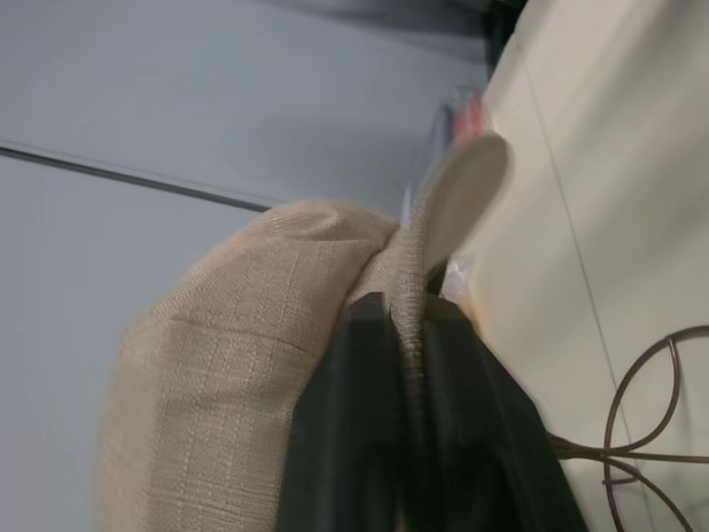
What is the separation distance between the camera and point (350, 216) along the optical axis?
0.494 feet

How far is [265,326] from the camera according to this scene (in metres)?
0.105

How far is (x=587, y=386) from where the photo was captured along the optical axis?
0.352 meters

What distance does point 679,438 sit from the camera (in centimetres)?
26.0

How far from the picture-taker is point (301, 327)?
106 mm

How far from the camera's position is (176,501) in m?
0.088

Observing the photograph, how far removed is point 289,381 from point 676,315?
0.285 meters

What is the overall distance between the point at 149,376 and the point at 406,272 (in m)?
0.061

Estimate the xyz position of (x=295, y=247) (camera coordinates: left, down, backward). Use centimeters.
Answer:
(1.7, -0.5, -12.8)

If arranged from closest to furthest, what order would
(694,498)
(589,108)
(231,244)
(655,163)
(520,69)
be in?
(231,244) < (694,498) < (655,163) < (589,108) < (520,69)

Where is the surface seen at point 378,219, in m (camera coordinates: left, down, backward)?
(-0.008, -0.016, -0.161)

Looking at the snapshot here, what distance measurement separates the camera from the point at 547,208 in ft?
1.573

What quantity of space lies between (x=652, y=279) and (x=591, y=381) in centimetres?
9.3

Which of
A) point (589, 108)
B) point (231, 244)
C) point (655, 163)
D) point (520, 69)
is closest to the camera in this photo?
point (231, 244)

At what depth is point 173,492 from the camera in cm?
8.8

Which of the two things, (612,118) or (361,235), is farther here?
(612,118)

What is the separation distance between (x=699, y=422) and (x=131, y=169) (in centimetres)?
120.3

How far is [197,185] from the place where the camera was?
3.804 feet

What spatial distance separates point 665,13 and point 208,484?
1.487ft

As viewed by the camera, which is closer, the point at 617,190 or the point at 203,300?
the point at 203,300

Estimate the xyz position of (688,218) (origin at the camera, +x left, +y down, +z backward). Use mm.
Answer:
(-216, -31, -289)

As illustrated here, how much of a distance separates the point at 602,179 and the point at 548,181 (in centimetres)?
10.0

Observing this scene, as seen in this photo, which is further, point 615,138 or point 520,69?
point 520,69
